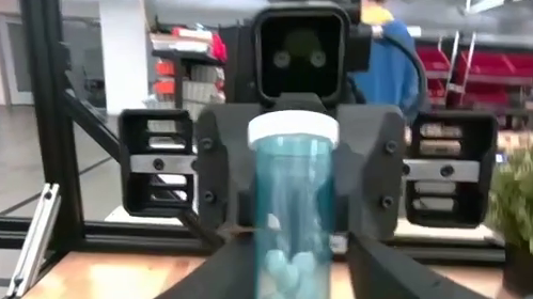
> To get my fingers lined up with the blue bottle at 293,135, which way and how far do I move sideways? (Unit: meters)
left 0.003 metres
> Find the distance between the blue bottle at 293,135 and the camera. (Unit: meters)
0.096 metres
